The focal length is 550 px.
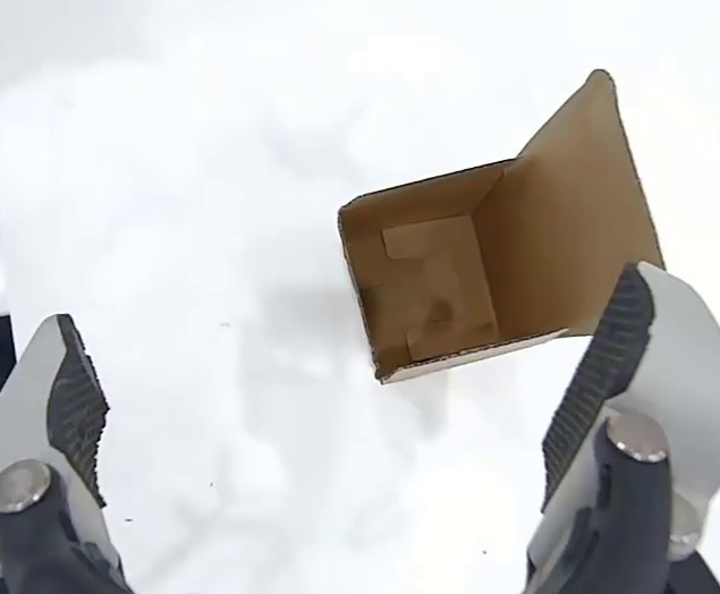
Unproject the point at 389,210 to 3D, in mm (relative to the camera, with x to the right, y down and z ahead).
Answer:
(12, -45, 290)

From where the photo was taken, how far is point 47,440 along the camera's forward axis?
86 mm

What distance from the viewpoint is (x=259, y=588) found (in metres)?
0.31

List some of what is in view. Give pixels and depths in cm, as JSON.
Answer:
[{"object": "carton", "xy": [479, 257], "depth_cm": 32.6}]

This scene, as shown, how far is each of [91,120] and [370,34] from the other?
18.8 cm

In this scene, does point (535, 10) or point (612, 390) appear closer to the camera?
point (612, 390)

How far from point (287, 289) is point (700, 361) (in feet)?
0.88

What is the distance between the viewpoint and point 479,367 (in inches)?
12.64

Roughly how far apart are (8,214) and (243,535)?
0.25m

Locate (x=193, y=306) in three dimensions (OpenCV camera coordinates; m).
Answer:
(-0.105, 0.007, 0.331)

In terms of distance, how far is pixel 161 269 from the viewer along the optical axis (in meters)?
0.34

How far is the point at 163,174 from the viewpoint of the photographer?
0.34 m

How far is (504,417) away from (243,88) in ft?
0.85

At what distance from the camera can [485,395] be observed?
0.32 metres

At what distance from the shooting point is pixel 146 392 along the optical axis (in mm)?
327

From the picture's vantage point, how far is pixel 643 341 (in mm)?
85

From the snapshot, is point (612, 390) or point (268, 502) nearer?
point (612, 390)

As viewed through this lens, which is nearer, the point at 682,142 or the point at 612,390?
the point at 612,390
